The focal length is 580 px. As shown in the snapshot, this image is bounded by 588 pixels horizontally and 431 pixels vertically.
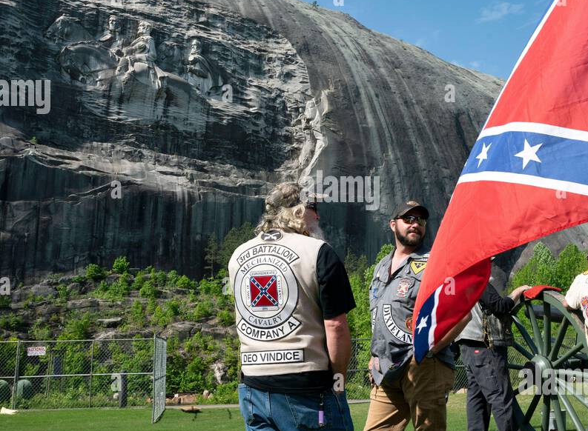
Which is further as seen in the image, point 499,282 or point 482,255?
point 499,282

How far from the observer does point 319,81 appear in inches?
1955

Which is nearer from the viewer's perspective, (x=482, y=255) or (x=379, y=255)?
(x=482, y=255)

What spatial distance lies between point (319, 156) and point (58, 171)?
748 inches

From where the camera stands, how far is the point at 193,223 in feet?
143

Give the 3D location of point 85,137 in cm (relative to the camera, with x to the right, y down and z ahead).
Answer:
(-1565, -590, 4513)

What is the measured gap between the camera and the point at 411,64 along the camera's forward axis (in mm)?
53622

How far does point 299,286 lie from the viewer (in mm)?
2685

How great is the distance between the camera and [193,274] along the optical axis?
42.8 meters

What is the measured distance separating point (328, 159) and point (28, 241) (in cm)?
2207

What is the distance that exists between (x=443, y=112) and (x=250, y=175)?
59.9 feet

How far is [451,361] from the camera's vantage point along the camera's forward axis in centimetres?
342

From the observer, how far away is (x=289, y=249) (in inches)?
108

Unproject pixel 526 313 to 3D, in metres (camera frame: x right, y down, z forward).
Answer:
(2.64, 1.11, 6.32)

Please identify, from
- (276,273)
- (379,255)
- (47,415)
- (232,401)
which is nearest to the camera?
(276,273)

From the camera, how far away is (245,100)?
4928 centimetres

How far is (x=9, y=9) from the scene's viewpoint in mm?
45726

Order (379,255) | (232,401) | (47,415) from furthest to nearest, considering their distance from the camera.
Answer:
1. (379,255)
2. (232,401)
3. (47,415)

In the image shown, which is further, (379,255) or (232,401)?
(379,255)

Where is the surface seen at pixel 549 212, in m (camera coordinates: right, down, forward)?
(1.23, -0.02, 2.69)

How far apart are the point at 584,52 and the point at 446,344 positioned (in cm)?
169

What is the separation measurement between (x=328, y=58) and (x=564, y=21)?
4980 cm

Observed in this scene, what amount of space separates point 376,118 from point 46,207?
25848 millimetres
